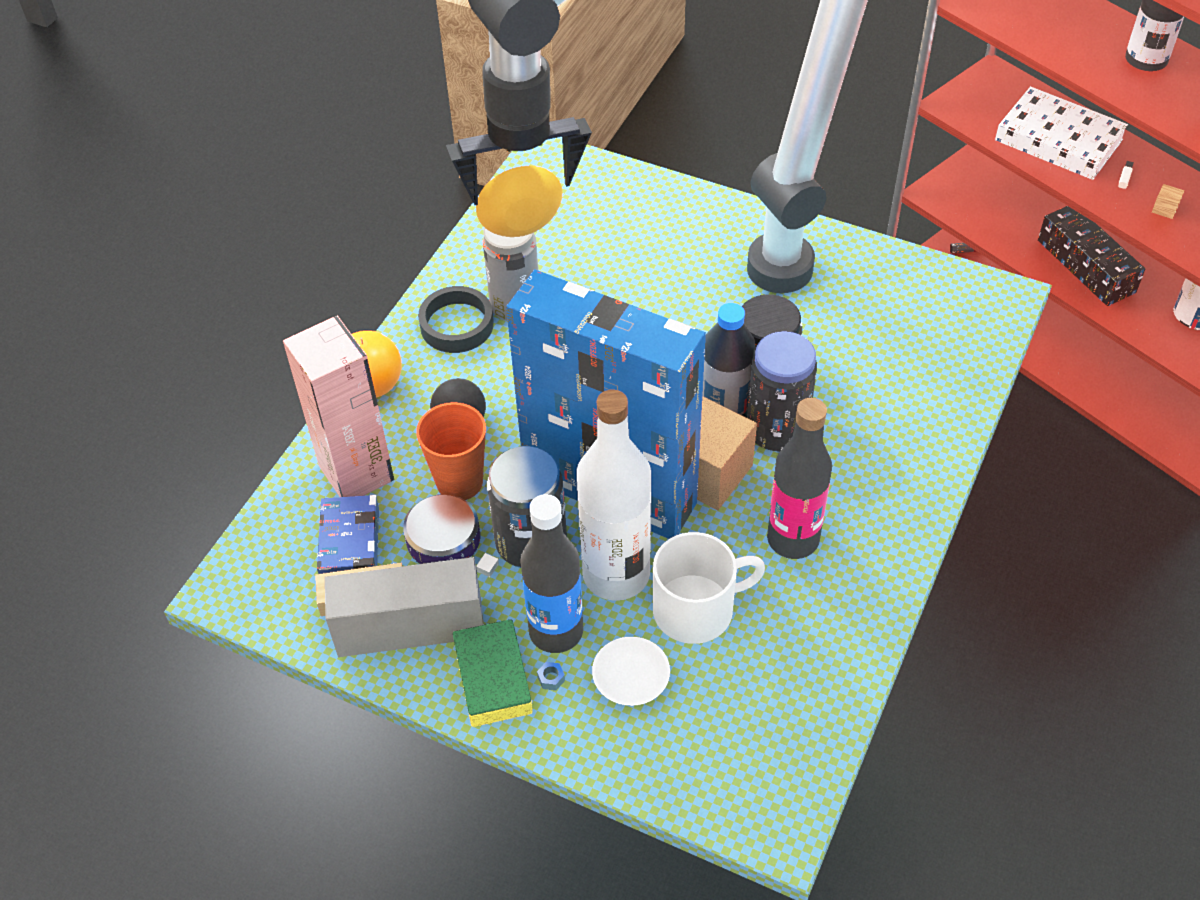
Compare the depth of the sponge at pixel (492,673) and pixel (260,817). Which is farther? Answer in JSON. -> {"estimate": "pixel (260,817)"}
Compare the depth of the bottle at pixel (551,580) and the cup at pixel (452,438). Which is farther? Answer in JSON. -> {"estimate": "cup"}
Compare the depth of pixel (1018,251) and pixel (692,545). Which is farther? Answer in JSON. -> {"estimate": "pixel (1018,251)"}
Compare the depth of pixel (1003,531) and the block at pixel (487,565). Which is farther? Answer in JSON. -> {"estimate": "pixel (1003,531)"}
